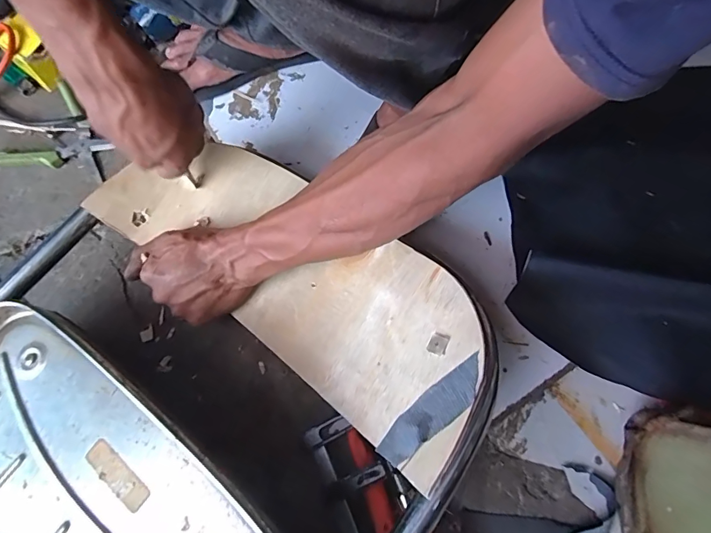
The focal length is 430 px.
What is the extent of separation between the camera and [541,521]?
14.37 inches

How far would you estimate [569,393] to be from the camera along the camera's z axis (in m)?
0.40

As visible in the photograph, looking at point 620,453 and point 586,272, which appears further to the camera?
point 586,272

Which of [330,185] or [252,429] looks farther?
[252,429]

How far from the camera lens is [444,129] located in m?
0.26

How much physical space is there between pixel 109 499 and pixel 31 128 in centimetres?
47.4

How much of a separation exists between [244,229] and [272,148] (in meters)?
0.18

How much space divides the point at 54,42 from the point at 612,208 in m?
0.50

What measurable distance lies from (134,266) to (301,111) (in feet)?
0.88

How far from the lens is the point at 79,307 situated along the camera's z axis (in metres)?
0.46

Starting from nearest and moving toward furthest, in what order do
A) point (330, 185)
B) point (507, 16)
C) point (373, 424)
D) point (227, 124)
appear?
point (507, 16) → point (330, 185) → point (373, 424) → point (227, 124)

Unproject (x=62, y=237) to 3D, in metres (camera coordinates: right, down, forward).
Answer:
(-0.281, -0.028, 0.413)

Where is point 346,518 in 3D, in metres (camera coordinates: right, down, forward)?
(-0.008, 0.214, 0.365)

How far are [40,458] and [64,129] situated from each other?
0.40 meters

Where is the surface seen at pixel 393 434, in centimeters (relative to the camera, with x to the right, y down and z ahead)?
(3.0, 13.4, 34.1)

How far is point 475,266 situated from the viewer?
451mm

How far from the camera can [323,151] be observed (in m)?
0.51

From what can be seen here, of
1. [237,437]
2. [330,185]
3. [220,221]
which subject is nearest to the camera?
[330,185]

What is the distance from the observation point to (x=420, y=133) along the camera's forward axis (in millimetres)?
270

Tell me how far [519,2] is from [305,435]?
0.37m

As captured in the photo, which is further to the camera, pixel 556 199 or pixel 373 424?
pixel 556 199

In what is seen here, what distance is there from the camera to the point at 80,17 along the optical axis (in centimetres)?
26.0

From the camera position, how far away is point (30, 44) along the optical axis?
53.5cm
